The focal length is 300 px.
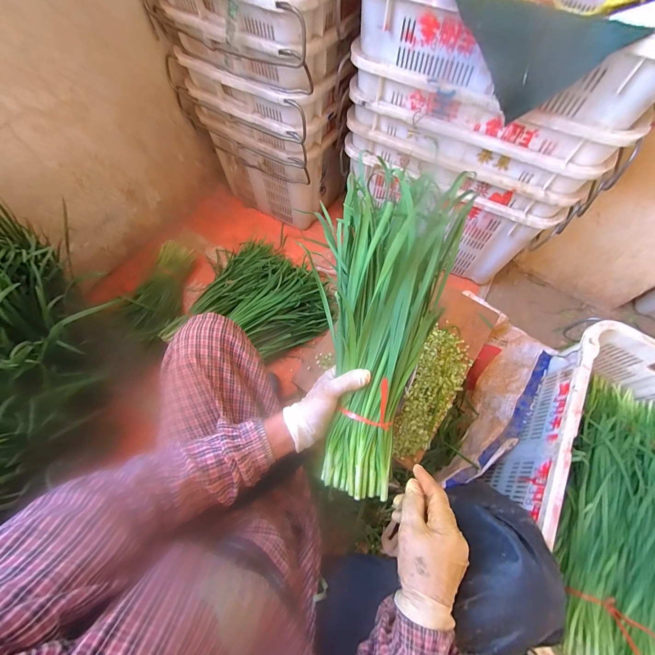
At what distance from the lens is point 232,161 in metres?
1.060

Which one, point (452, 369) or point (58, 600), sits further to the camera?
point (452, 369)

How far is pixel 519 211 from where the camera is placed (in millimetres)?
836

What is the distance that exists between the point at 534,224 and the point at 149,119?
1171 mm

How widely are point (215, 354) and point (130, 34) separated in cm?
90.6

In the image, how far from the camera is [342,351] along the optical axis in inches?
16.94

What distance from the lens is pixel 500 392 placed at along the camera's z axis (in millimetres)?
853

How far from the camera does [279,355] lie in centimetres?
95.1

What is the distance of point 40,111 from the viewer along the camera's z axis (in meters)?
0.692

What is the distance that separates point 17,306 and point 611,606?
1256 millimetres

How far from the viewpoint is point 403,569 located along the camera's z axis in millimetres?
334

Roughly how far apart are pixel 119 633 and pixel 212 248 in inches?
42.88

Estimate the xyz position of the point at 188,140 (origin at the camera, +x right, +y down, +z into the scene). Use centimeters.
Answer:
(-49.0, -66.2, 106.8)

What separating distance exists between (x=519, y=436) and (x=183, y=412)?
76.1cm

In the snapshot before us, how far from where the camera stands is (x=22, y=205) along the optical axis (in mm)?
738

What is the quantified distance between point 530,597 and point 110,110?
1.311 m

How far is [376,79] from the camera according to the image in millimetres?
744

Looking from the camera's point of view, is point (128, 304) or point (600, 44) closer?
point (600, 44)

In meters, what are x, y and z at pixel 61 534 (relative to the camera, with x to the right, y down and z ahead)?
(-0.228, 0.178, 0.260)

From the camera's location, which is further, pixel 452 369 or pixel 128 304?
pixel 128 304

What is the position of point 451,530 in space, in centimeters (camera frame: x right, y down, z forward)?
(14.0, 22.8, 34.0)

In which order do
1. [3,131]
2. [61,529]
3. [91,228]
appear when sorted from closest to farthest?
[61,529] → [3,131] → [91,228]

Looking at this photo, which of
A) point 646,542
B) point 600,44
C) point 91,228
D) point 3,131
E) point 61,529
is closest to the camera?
point 61,529
